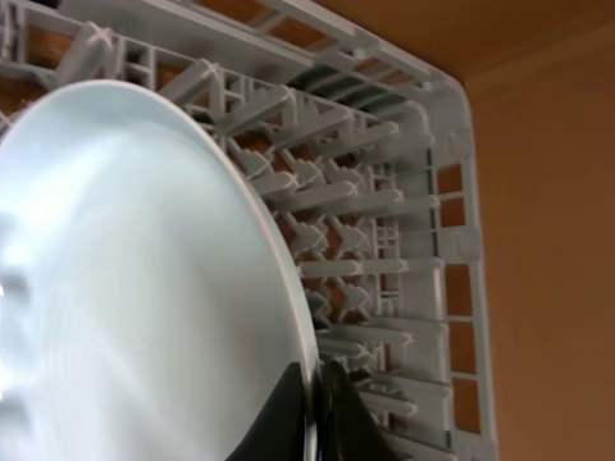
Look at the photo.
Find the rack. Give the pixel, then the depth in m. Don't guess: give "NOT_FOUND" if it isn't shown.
(x=469, y=256), 0.360 m
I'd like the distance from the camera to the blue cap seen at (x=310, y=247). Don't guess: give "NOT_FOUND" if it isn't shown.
NOT_FOUND
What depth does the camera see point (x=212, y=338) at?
approx. 0.148 m
